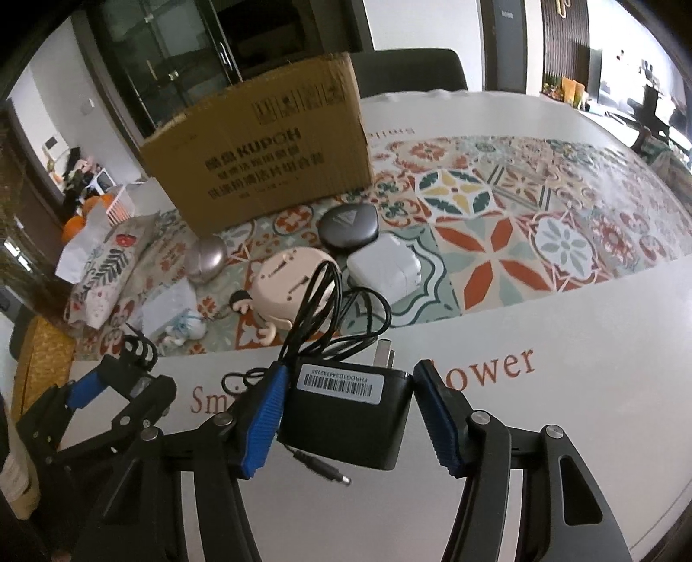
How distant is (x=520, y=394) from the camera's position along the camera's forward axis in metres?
0.14

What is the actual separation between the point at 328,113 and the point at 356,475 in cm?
28.8

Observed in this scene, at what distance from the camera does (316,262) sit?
0.20 metres

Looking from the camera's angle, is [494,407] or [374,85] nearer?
[494,407]

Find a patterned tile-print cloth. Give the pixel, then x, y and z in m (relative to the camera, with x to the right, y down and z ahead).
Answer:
(497,241), at (0.135, -0.051, 0.215)

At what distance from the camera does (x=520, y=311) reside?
0.579 feet

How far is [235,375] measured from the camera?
19.5 centimetres

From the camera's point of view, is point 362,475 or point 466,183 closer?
point 362,475

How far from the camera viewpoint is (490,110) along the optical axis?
0.39 m

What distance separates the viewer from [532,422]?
13.3cm

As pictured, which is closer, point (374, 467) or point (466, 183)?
point (374, 467)

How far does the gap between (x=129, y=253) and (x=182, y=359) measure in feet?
0.78

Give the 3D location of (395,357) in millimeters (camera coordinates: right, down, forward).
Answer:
(31, 41, 180)

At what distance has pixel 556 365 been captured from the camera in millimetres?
147

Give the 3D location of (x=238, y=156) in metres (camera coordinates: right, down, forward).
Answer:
(-0.110, -0.139, 0.219)

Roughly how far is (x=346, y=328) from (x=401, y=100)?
1.775ft

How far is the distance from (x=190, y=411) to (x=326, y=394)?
0.16 meters

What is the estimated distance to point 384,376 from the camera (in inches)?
3.85
